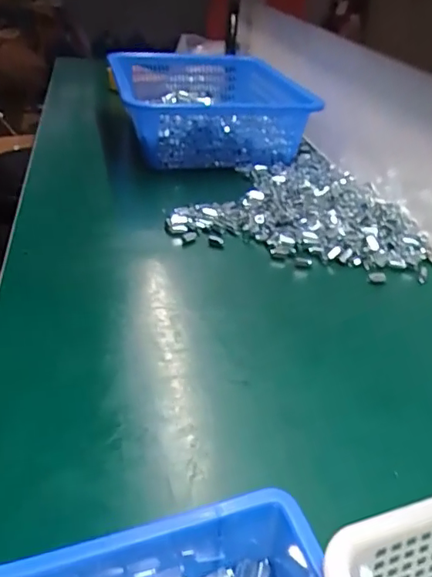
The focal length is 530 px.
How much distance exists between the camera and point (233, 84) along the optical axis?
129.3cm

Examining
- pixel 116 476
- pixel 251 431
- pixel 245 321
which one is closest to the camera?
pixel 116 476

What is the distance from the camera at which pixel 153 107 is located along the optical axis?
857mm

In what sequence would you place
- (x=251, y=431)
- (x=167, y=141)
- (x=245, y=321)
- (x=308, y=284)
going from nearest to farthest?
(x=251, y=431) < (x=245, y=321) < (x=308, y=284) < (x=167, y=141)

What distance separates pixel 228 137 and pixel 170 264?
33.4 centimetres

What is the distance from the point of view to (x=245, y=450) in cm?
45.8

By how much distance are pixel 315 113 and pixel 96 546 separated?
81.6 centimetres

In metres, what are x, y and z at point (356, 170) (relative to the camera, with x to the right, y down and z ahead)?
(0.275, -0.231, 1.028)

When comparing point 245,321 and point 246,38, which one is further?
point 246,38

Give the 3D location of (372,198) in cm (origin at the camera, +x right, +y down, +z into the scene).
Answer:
(24.0, -13.7, 80.7)

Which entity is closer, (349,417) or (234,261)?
(349,417)

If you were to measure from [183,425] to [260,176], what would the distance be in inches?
22.86

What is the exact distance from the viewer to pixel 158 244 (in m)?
0.728

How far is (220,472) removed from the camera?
17.25 inches

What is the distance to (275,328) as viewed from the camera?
22.98 inches

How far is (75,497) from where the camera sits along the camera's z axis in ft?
1.324

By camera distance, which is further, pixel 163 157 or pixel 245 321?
pixel 163 157

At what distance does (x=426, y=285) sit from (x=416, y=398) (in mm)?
206

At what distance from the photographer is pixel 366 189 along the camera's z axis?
0.841m

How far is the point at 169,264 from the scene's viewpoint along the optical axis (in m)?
0.696

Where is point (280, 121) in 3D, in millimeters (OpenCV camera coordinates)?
(114, -295, 932)

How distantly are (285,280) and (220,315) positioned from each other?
0.388 feet

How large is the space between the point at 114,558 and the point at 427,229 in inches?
24.35
